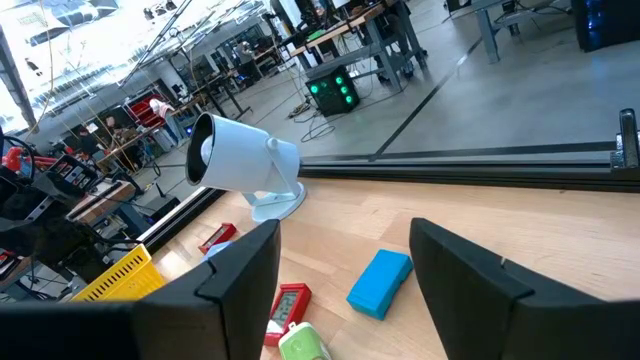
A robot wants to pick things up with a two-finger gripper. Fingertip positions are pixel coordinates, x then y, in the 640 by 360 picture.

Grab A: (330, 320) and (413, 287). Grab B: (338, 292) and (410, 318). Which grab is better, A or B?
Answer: B

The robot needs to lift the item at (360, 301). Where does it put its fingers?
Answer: [[354, 273], [421, 293]]

